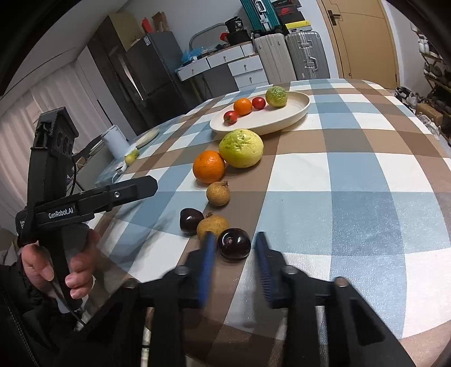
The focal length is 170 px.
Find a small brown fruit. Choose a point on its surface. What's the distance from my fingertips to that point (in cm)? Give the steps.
Where the fingertips would meet: at (235, 243), depth: about 12.9 cm
Small brown fruit: at (218, 191), depth: about 17.1 cm
Ahead = object depth - fingertip depth = 17.1 - 12.9 = 4.2 cm
Right of the fingertips: about -1.6 cm
Down from the fingertips: about -4.0 cm
Distance = sqrt(ahead^2 + right^2 + down^2) = sqrt(4.2^2 + (-1.6)^2 + (-4.0)^2) = 6.0 cm
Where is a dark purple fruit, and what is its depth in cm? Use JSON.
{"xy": [234, 242], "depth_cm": 12.1}
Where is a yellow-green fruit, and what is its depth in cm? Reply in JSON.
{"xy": [276, 97], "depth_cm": 29.5}
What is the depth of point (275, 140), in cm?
24.0
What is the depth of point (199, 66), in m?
1.483
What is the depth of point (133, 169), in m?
0.393
